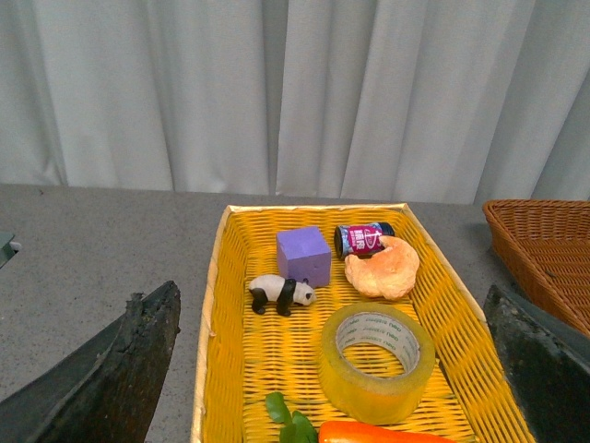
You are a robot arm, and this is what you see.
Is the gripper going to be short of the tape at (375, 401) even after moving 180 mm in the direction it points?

Nope.

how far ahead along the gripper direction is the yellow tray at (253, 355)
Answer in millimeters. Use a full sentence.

The axial distance from the jaws to the yellow tray at (253, 355) is 197 mm.

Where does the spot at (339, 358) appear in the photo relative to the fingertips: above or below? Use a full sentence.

In the photo, the spot at (339, 358) is below the fingertips.

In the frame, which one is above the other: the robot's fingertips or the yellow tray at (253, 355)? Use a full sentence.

The robot's fingertips appear above the yellow tray at (253, 355) in the frame.

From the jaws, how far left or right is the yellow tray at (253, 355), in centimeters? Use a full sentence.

Laterally, the yellow tray at (253, 355) lies away from the gripper tips by 5.5 cm left.

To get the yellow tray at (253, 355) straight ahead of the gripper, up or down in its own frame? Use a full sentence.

In the gripper's own frame, the vertical direction toward the yellow tray at (253, 355) is down.

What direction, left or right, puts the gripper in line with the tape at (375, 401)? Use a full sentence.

To line up with the tape at (375, 401), the gripper must shift right.

